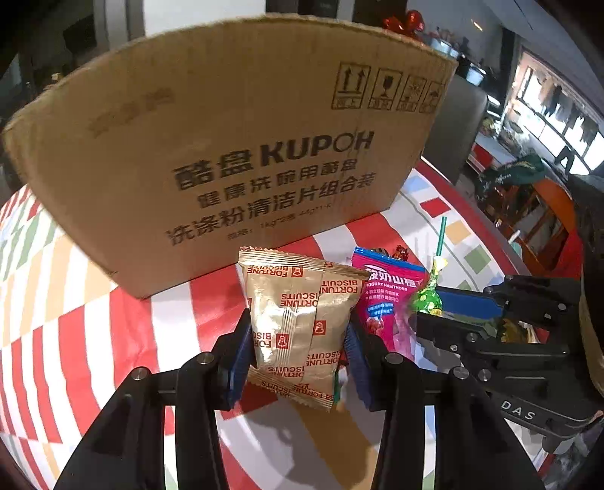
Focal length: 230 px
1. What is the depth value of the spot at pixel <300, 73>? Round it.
Roughly 7cm.
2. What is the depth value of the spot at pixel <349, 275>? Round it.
Roughly 11cm.
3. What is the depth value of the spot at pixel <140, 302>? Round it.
Roughly 14cm.
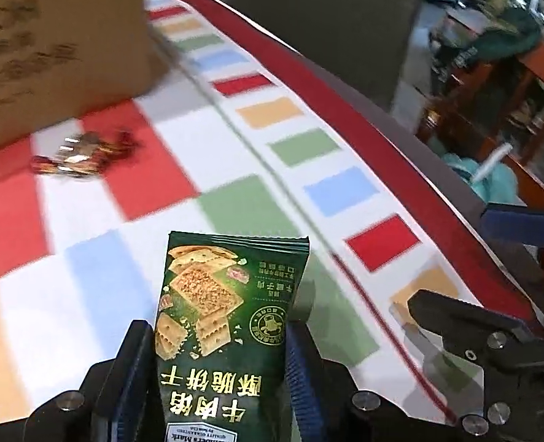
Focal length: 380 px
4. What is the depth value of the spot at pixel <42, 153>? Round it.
Roughly 20cm.
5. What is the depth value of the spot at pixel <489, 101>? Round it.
Roughly 46cm.
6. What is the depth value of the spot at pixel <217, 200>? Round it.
Roughly 19cm.
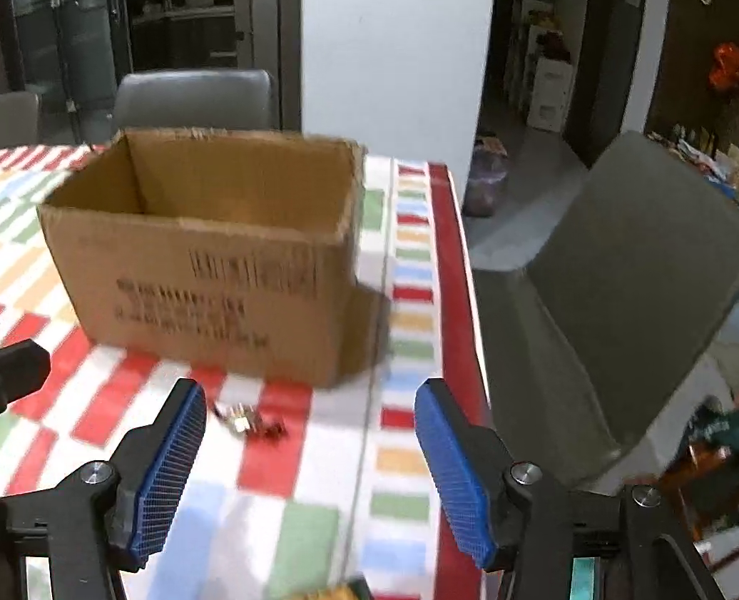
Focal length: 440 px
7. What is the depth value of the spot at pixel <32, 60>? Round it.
Roughly 133cm.
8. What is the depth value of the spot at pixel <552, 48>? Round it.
Roughly 289cm.
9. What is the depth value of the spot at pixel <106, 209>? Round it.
Roughly 35cm.
